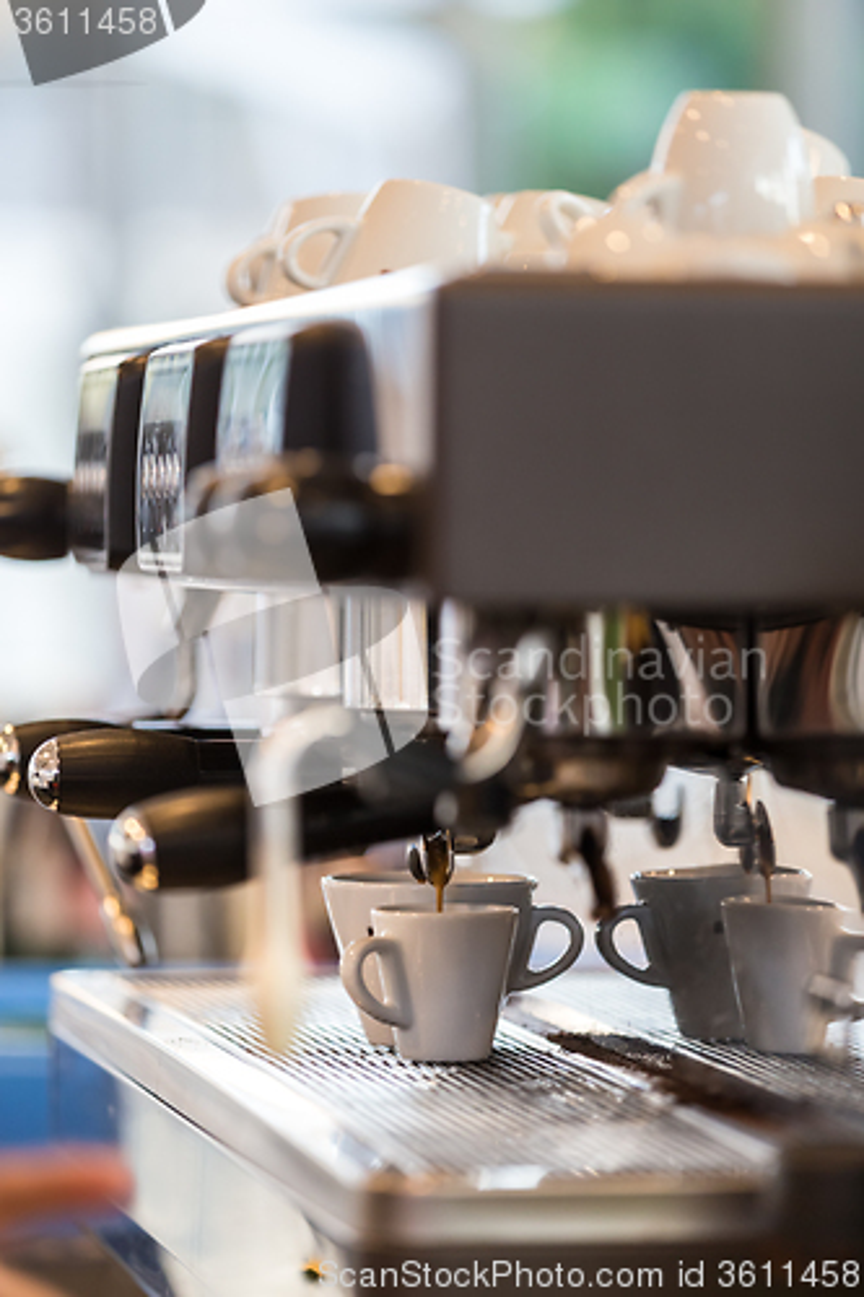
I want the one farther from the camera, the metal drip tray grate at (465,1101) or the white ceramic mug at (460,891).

the white ceramic mug

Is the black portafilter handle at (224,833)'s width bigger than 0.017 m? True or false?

true

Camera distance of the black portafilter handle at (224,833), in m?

0.897 m

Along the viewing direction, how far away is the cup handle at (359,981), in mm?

1130 mm

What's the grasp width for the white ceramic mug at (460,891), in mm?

81 mm

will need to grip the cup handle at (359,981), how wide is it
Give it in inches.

0.9 in

